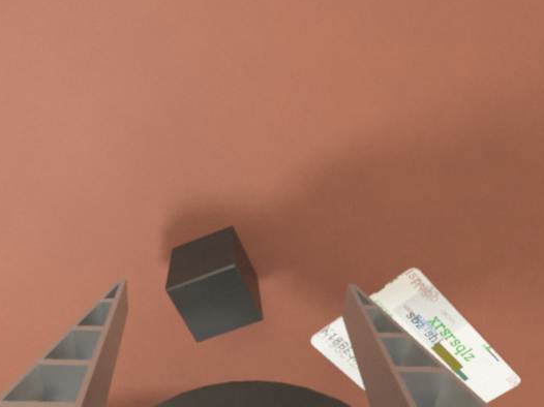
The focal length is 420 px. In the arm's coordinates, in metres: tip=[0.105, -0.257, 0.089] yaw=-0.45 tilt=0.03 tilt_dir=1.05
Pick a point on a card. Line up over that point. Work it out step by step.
Card: at (431, 331)
Spot straight below the gripper: (234, 257)
Error right in the picture ≈ 0.085 m
Error up in the picture ≈ -0.033 m
Picture right, in the arm's axes = (cos(yaw), sin(yaw)) = (cos(-0.45), sin(-0.45)) = (0.900, -0.435)
Picture up, in the arm's axes = (-sin(yaw), cos(yaw)) = (0.435, 0.900)
Move = error right * picture right + error up * picture up = 0.085 * (0.900, -0.435) + (-0.033) * (0.435, 0.900) = (0.062, -0.067) m
Goal = tip + move = (0.105, -0.257) + (0.062, -0.067) = (0.167, -0.324) m
Distance to move = sqrt(0.062^2 + (-0.067)^2) = 0.091 m
Lined up to begin with (within 0.02 m)? 0.091 >= 0.02, so no
